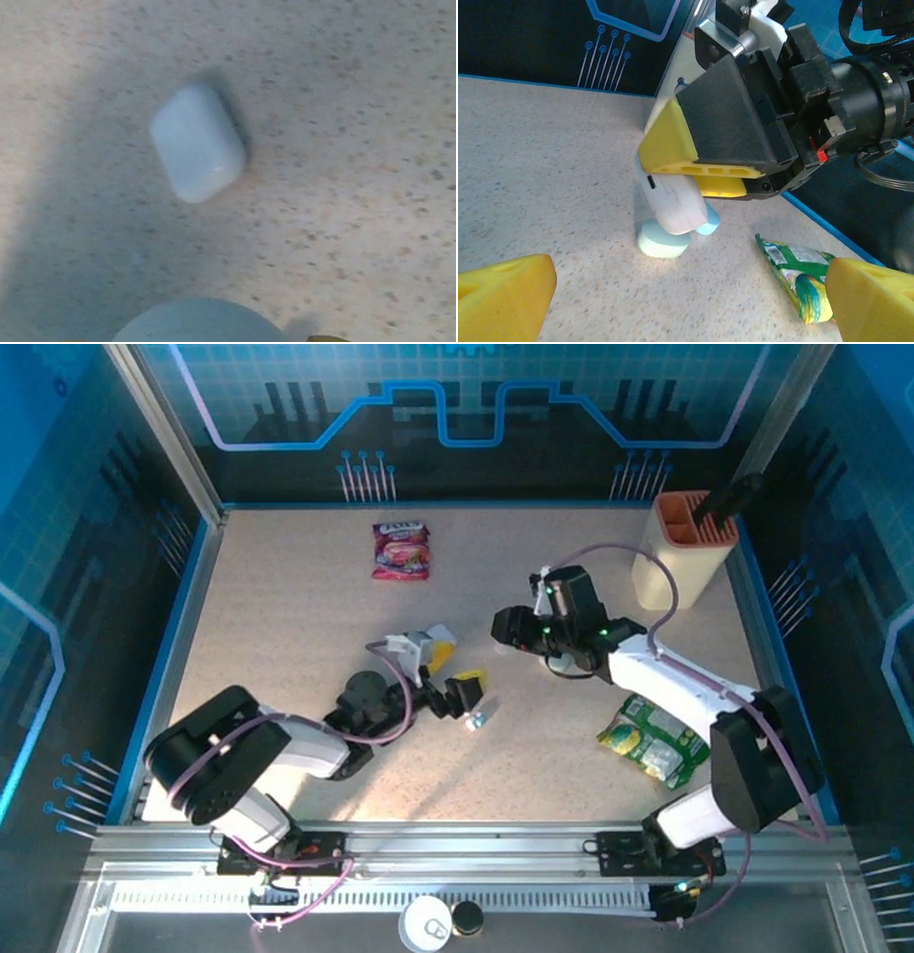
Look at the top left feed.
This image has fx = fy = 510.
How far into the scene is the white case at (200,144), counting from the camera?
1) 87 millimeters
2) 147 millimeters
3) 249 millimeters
3) 249 millimeters
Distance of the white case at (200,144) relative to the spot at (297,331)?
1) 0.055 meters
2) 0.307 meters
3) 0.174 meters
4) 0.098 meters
4) 0.098 meters
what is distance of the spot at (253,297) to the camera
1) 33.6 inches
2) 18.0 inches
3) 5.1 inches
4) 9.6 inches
4) 9.6 inches
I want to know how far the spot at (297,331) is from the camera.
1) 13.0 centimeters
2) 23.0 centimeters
2) 23.0 centimeters
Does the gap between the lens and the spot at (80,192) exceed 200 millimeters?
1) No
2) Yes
2) Yes
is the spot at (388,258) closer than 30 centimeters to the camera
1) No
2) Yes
2) Yes
